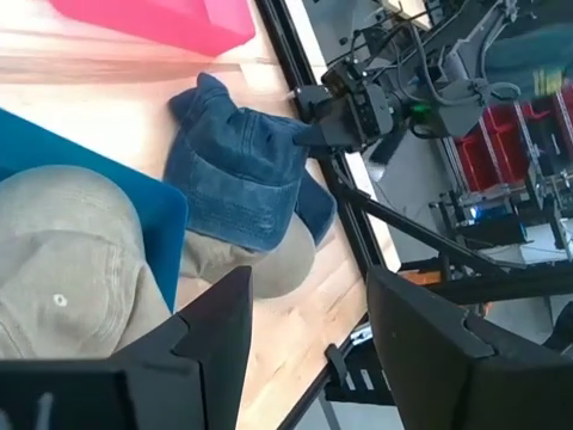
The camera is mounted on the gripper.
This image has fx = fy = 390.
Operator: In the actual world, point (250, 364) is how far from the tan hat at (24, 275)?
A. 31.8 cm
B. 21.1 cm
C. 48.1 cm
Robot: A.
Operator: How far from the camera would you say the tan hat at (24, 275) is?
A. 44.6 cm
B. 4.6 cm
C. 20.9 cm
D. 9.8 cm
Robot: C.
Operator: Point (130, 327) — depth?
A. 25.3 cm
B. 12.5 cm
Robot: A.
